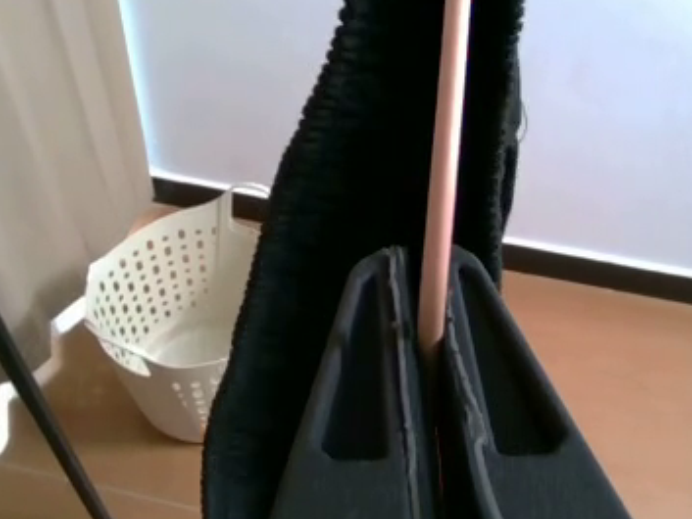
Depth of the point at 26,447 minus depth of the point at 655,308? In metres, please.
-0.32
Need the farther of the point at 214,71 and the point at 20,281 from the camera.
point at 214,71
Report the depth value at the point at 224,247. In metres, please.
1.45
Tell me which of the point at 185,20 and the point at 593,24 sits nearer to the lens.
point at 593,24
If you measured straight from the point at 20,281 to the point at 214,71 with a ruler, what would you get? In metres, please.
0.66
